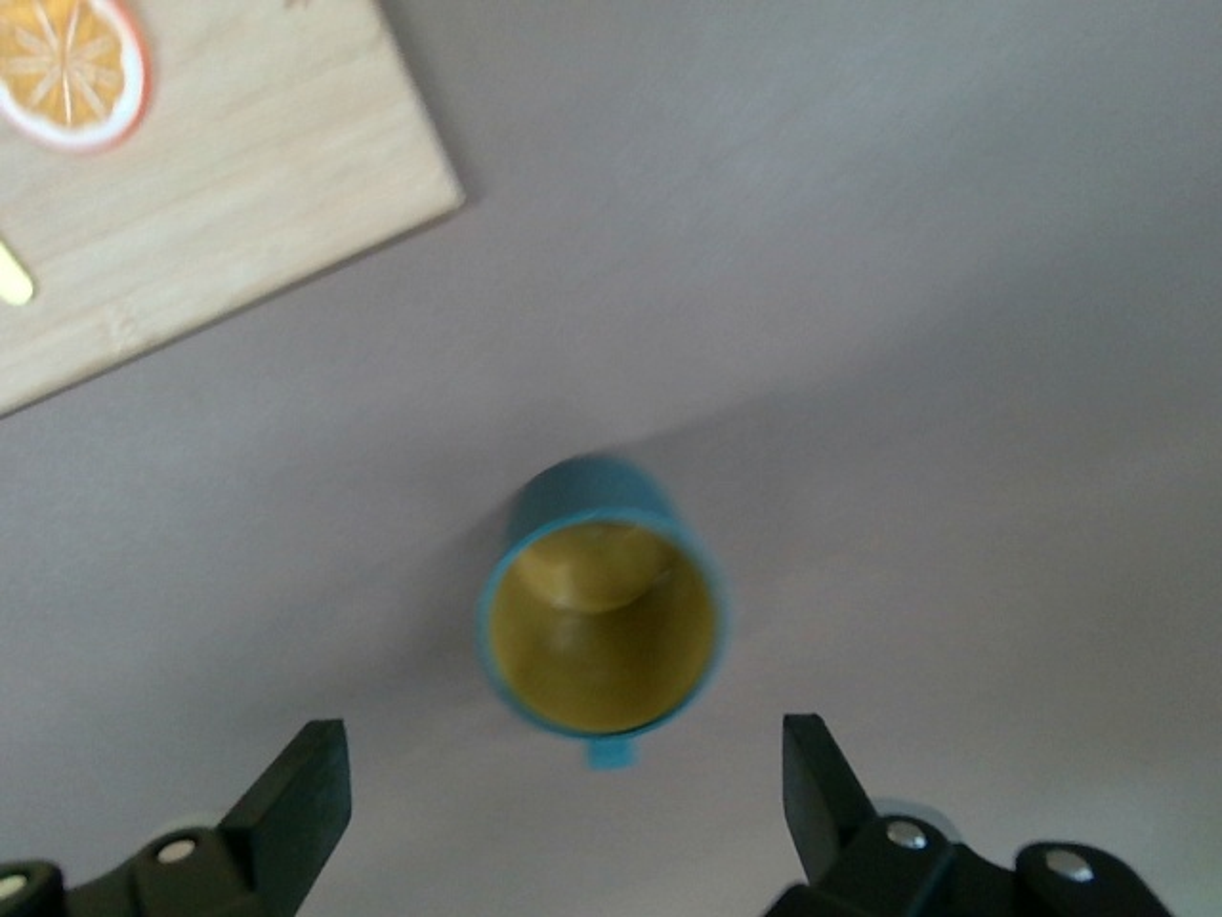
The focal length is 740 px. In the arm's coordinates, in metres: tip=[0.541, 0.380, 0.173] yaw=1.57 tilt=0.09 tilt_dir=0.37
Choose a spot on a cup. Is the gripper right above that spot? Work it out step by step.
Cup: at (600, 629)
Going straight down, the gripper lands at: (574, 521)
Gap right in the image ≈ 0.010 m
Gap up in the image ≈ -0.047 m
Image right, in the arm's axes = (cos(yaw), sin(yaw)) = (cos(1.57), sin(1.57)) = (0.001, 1.000)
Image up, in the arm's axes = (-sin(yaw), cos(yaw)) = (-1.000, 0.001)
Move = gap right × image right + gap up × image up = 0.010 × (0.001, 1.000) + (-0.047) × (-1.000, 0.001) = (0.047, 0.010) m
New position = tip + move = (0.541, 0.380) + (0.047, 0.010) = (0.588, 0.390) m
Distance to move = √(0.047² + 0.010²) = 0.048 m
Lined up (within 0.02 m)? 0.048 ≥ 0.02, so no
